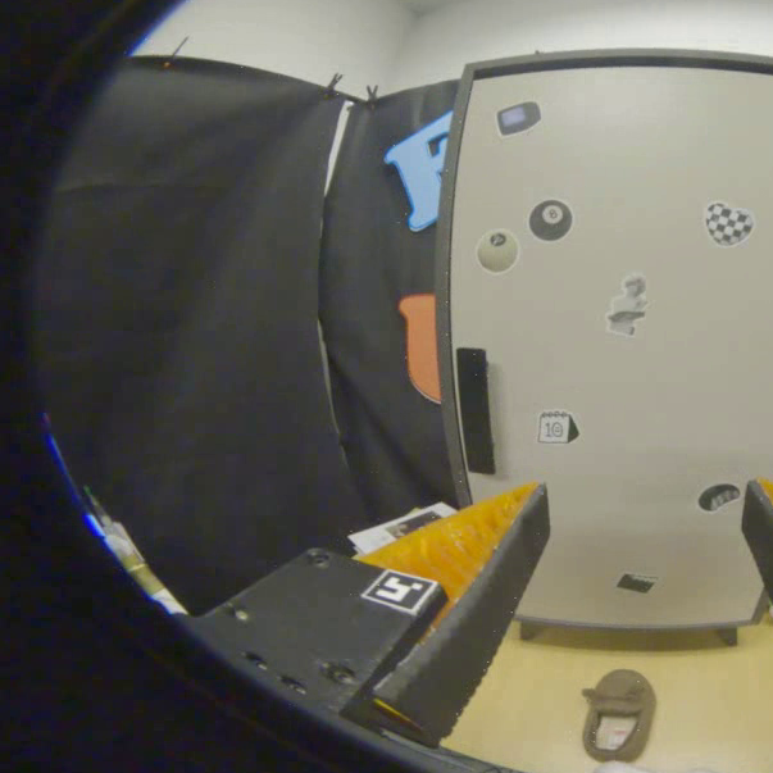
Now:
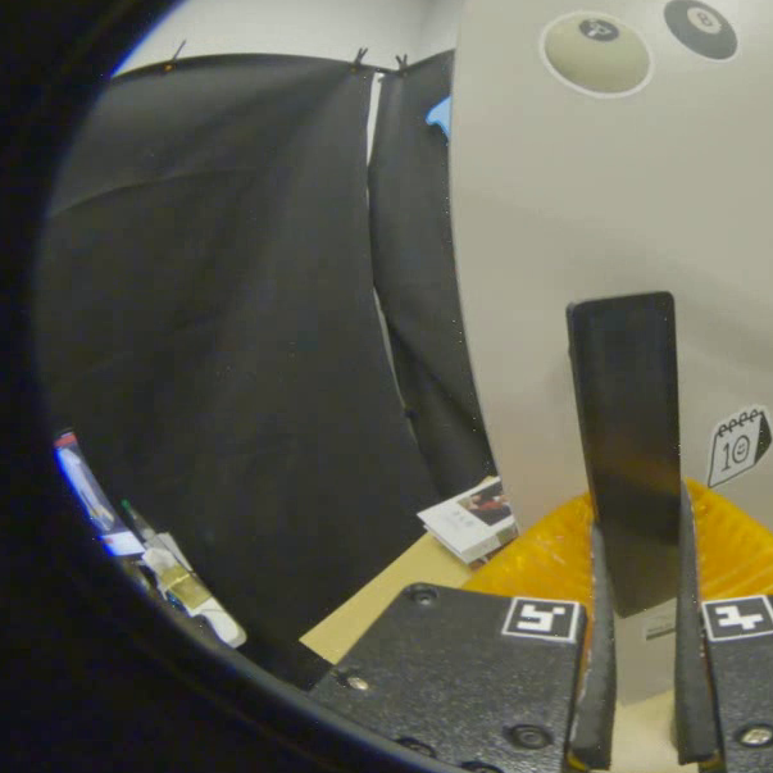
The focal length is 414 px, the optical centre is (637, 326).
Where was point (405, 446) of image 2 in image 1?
[338, 471]
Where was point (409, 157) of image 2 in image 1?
[364, 192]
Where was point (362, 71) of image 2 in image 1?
[333, 97]
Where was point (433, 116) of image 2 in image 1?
[391, 155]
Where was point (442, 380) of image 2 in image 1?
[373, 409]
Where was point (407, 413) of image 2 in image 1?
[339, 436]
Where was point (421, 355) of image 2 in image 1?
[355, 385]
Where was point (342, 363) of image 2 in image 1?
[286, 384]
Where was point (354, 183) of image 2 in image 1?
[311, 212]
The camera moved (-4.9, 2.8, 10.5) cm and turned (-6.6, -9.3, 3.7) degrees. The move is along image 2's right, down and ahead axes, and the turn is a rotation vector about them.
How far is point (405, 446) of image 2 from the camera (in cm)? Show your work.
Same point in image 1: (338, 471)
Lens distortion: too large to triangulate
Estimated depth ≈ 92.1 cm
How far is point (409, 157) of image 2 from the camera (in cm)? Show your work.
Same point in image 1: (364, 192)
Lens distortion: too large to triangulate
Estimated depth ≈ 86.1 cm
